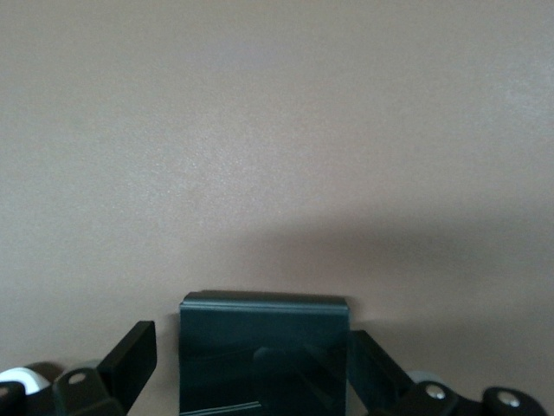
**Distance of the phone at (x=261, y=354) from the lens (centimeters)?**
Around 14.1 centimeters.

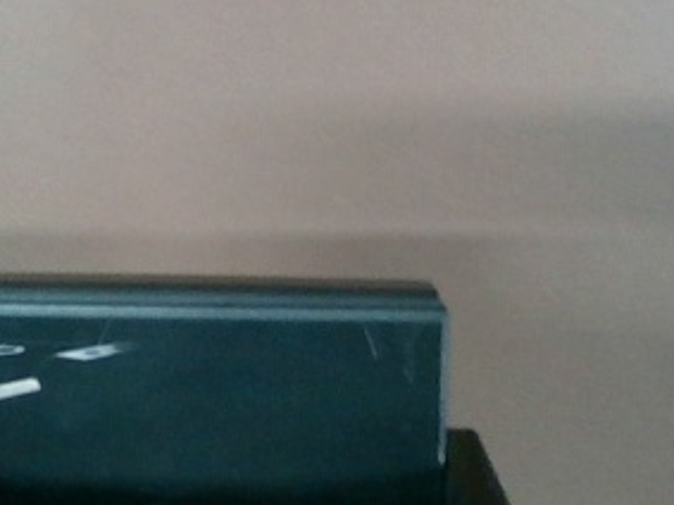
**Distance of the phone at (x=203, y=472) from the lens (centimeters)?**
Around 14.3 centimeters.

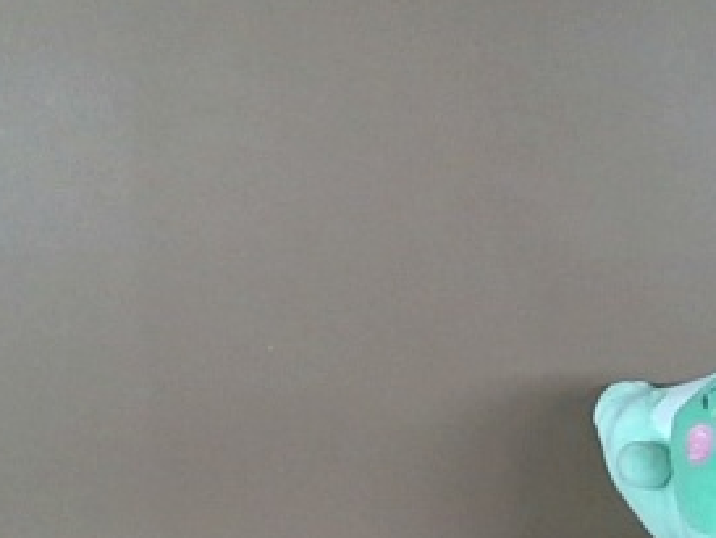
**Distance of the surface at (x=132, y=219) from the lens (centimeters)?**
Around 56.8 centimeters.

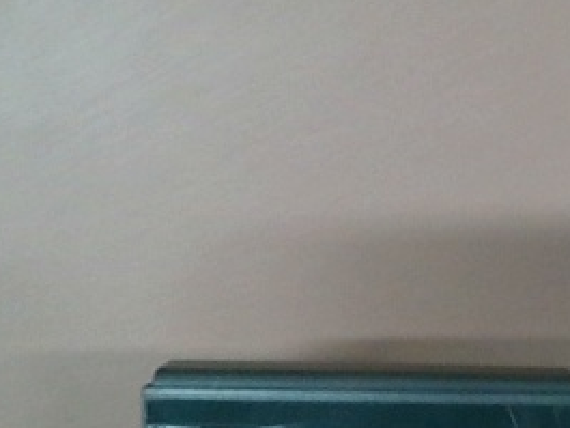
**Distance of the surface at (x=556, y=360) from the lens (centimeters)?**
Around 19.6 centimeters.

